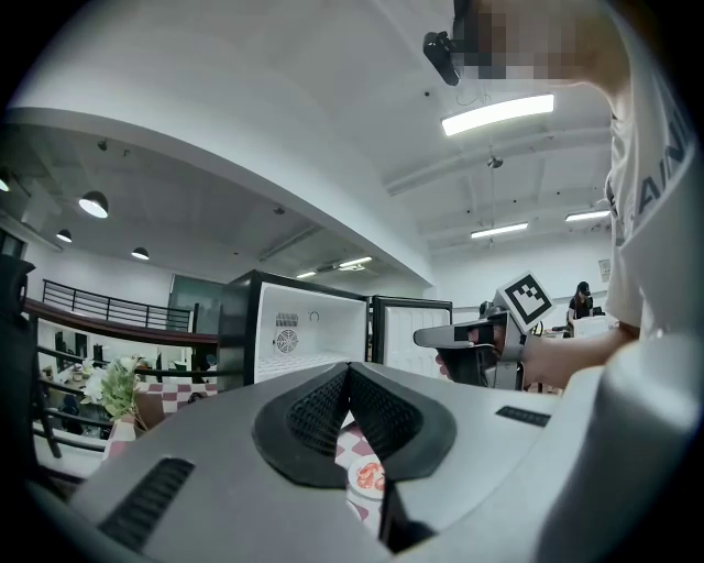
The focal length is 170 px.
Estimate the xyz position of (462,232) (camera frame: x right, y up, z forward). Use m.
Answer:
(2.880, 1.268, 3.601)

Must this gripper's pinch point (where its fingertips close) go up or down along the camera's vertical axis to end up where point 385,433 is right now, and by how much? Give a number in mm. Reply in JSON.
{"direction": "down", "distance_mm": 23}

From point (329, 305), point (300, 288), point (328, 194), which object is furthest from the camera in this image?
point (328, 194)

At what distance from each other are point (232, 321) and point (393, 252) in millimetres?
2608

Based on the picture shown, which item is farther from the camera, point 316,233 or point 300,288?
point 316,233

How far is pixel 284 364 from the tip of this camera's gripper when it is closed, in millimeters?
383

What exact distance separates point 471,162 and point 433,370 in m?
2.987

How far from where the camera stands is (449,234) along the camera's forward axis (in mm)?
3792

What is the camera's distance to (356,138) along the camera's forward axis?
1965mm

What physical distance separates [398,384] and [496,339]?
0.176m

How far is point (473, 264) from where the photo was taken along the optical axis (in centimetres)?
390.7

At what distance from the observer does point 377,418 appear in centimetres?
7.4

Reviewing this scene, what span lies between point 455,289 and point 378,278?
238.8 cm

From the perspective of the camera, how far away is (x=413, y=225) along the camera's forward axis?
11.860ft

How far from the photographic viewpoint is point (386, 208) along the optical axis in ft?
8.837

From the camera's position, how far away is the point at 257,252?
14.109 ft

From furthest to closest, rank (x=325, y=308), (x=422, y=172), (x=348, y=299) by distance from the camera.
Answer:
1. (x=422, y=172)
2. (x=325, y=308)
3. (x=348, y=299)

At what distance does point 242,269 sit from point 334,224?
4360mm

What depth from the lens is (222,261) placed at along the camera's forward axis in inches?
171.36

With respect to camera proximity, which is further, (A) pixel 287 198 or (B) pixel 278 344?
(A) pixel 287 198

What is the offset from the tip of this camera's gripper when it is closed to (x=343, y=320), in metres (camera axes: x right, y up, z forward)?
(-0.023, -0.090, 0.513)

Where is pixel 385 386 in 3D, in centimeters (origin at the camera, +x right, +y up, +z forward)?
(1.9, -5.2, 7.4)

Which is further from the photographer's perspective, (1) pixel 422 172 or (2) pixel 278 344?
(1) pixel 422 172

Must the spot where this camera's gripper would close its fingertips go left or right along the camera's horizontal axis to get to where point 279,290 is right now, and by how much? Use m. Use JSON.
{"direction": "left", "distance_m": 0.159}

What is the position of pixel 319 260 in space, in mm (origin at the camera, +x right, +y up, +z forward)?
(-906, 740, 5283)

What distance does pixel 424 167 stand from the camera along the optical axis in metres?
2.333

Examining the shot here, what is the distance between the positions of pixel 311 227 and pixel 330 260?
195.1 cm
